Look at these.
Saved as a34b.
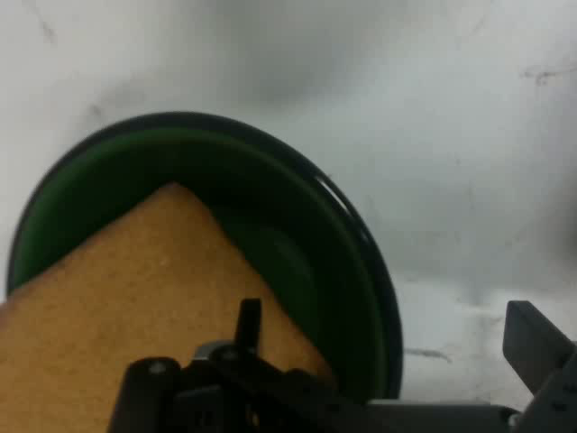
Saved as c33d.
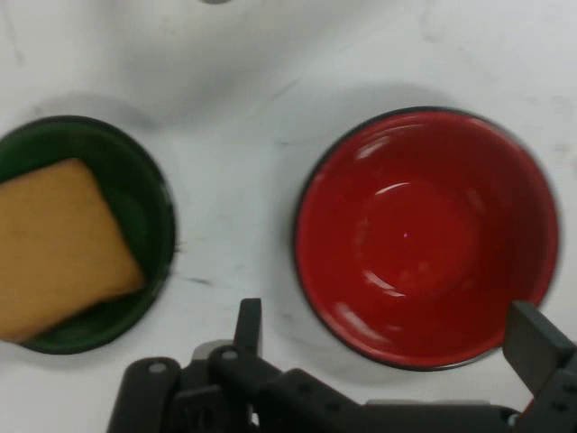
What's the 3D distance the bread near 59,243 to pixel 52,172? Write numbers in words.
Five centimetres.
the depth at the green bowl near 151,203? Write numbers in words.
Thirty-eight centimetres.
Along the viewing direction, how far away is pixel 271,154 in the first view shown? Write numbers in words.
Eighteen centimetres.
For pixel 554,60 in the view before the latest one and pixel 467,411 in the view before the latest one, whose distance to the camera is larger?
Pixel 554,60 in the view before the latest one.
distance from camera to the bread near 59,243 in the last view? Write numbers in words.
Thirty-seven centimetres.
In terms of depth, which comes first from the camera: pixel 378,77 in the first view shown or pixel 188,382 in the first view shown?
Pixel 188,382 in the first view shown.
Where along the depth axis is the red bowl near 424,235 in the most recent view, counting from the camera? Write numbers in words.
Thirty-eight centimetres.
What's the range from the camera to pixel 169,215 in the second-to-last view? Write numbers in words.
Twenty-one centimetres.
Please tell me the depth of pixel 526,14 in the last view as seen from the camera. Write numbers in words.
Thirty-eight centimetres.
